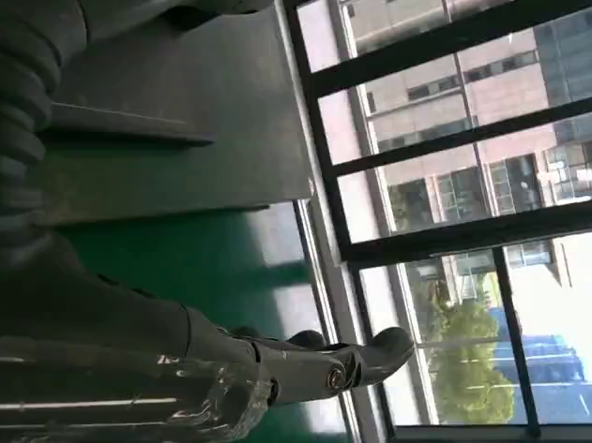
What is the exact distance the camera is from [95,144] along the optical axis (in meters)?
0.40

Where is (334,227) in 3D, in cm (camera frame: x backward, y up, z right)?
(-263.1, -3.7, 25.3)

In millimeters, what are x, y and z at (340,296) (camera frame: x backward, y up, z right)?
(-2486, -462, 274)

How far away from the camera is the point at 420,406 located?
2.48m

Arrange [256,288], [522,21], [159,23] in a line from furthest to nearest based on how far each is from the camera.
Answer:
[522,21] → [256,288] → [159,23]

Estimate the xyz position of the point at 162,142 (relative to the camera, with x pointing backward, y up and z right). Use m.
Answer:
(-0.478, 0.091, -0.154)

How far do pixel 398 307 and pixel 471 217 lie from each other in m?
0.71

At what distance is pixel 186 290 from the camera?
1.725ft

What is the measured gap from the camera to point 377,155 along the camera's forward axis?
2.51 metres

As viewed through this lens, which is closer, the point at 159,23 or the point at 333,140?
the point at 159,23

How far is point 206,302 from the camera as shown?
554 mm

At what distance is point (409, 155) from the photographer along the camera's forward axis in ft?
8.02

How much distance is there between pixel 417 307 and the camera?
2.49 metres

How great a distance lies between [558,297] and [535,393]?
22.53 inches

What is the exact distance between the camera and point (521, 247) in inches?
87.60

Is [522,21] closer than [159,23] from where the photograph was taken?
No

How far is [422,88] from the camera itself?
7.980 ft

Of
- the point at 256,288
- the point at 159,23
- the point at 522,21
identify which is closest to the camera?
the point at 159,23

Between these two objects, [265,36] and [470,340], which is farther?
[470,340]

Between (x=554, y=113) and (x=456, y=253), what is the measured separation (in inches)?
36.06

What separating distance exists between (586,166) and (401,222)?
3.417 ft

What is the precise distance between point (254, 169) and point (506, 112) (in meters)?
2.08

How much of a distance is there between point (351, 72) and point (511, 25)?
0.89 metres
